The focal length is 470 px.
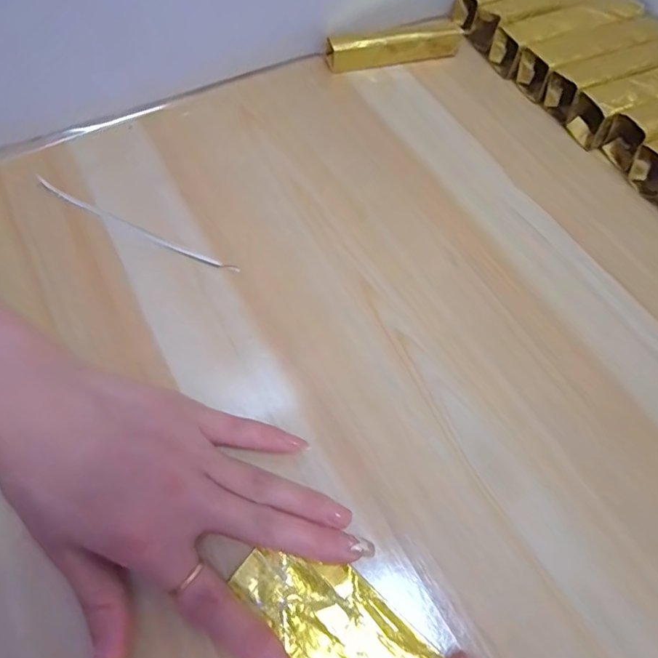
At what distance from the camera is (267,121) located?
33.9 centimetres

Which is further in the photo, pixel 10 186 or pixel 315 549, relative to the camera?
pixel 10 186

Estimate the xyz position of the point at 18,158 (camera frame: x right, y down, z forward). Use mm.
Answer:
(-205, -113, 293)

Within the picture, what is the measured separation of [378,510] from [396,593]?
0.118 ft

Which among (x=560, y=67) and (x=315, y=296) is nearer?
(x=315, y=296)

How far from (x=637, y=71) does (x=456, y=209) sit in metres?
0.188

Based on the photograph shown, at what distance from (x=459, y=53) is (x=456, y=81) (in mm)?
23

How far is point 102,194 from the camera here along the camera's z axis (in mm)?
287

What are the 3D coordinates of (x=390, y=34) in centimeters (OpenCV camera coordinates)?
(4.8, -23.2, 36.9)

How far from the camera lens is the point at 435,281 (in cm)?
29.6

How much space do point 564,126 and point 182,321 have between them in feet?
1.059

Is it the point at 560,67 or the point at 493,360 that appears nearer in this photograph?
the point at 493,360

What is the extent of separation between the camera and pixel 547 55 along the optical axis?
0.367 m

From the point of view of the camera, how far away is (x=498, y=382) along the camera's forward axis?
0.266 metres

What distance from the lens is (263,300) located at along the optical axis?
0.271 m

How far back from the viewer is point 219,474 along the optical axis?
205 mm

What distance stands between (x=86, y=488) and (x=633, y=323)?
12.16 inches

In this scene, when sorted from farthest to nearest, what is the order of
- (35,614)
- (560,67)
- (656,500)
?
(560,67) > (656,500) > (35,614)

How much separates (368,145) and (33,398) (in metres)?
0.272

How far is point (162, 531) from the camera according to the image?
18.2 cm

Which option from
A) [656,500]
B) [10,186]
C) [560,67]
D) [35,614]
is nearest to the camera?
[35,614]

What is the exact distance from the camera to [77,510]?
0.175 m

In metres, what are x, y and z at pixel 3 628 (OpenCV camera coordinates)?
(-0.132, 0.122, 0.183)
